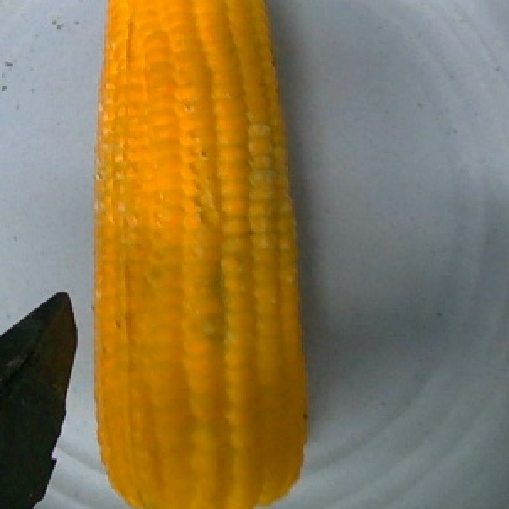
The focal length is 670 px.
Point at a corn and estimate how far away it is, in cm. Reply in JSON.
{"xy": [199, 332], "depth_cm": 14.2}
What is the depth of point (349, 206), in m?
0.191
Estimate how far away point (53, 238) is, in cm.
19.7
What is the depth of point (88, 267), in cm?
19.5
